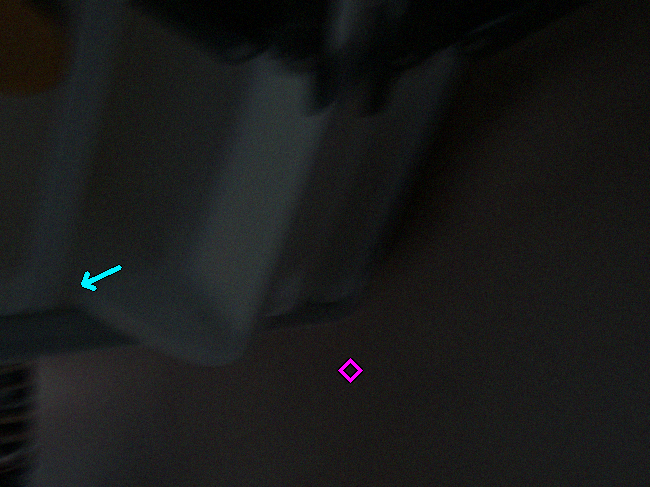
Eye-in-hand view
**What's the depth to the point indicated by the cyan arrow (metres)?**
0.188 m

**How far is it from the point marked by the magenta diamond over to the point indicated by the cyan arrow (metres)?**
0.210 m

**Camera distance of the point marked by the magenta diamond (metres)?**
0.321 m

